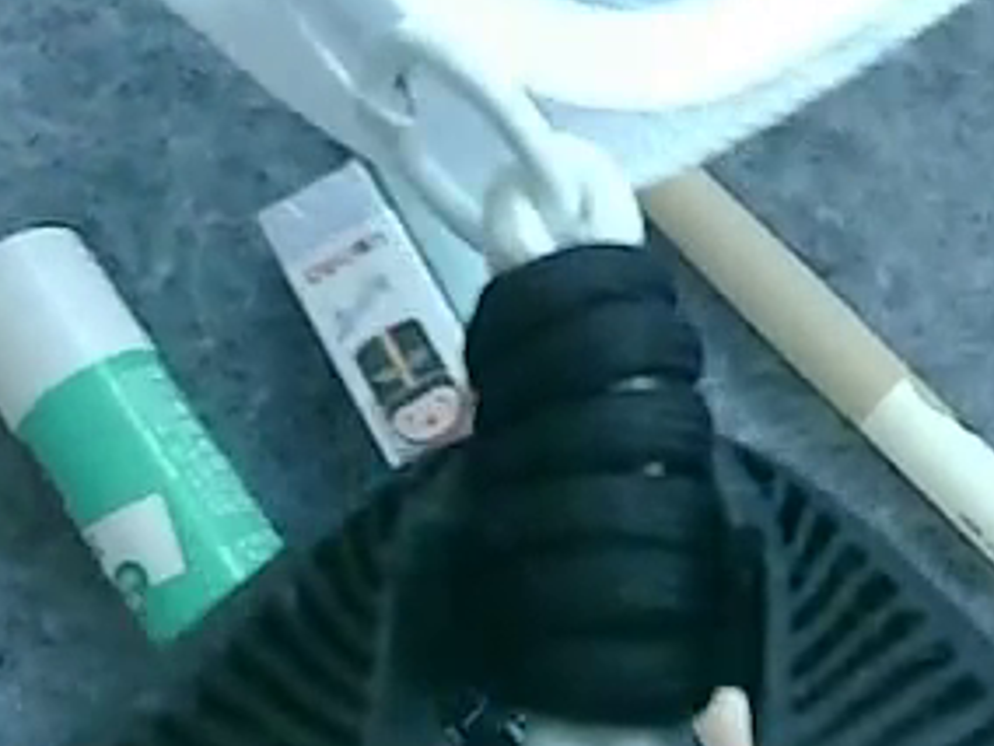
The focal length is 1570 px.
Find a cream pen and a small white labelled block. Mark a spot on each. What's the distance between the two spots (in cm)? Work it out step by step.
Cream pen: pixel (981, 516), depth ≈ 20.3 cm
Small white labelled block: pixel (369, 306), depth ≈ 20.2 cm
Difference across the image ≈ 8.3 cm
Depth difference = 20.3 − 20.2 = 0.1 cm
Total distance = √(difference across the image² + depth difference²) = √(8.3² + 0.1²) = 8.3 cm
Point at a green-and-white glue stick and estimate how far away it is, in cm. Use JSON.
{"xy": [106, 432], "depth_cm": 19.3}
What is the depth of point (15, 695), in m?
0.200
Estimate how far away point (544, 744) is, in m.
0.111
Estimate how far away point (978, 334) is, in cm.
21.8
